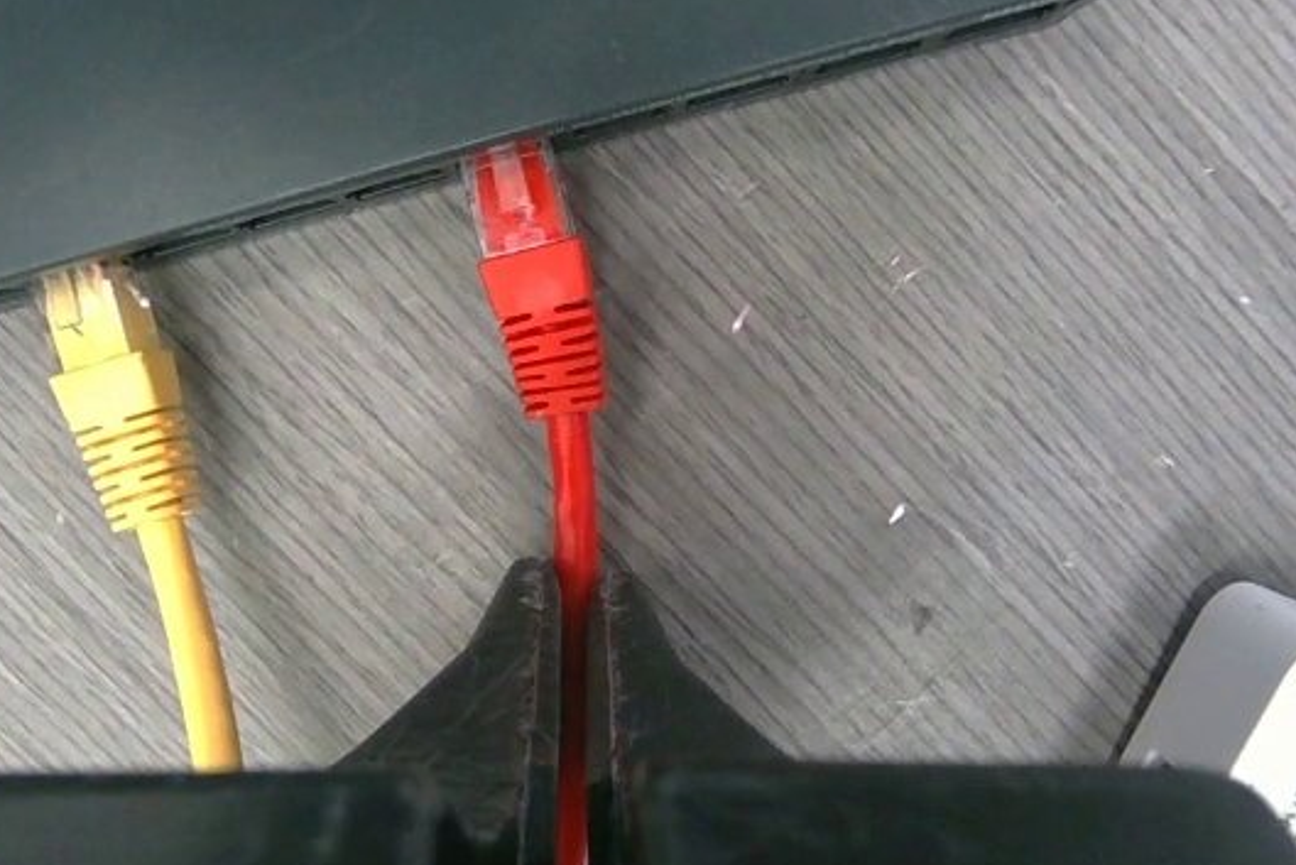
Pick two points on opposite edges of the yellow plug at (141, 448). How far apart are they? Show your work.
True size ≈ 5.5 cm
Opposite edges: (73, 267), (225, 671)
Size in the image = sqrt((225 - 73)^2 + (671 - 267)^2) = 432 px
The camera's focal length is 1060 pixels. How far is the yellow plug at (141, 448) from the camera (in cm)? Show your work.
Distance from the camera = focal length * true size / size in the image = 1060 * 5.5 / 432 = 13.5 cm
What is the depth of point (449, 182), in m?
0.144
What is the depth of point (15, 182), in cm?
12.5
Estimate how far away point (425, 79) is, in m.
0.119
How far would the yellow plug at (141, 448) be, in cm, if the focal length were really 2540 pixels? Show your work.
Distance from the camera = focal length * true size / size in the image = 2540 * 5.5 / 432 = 32.3 cm
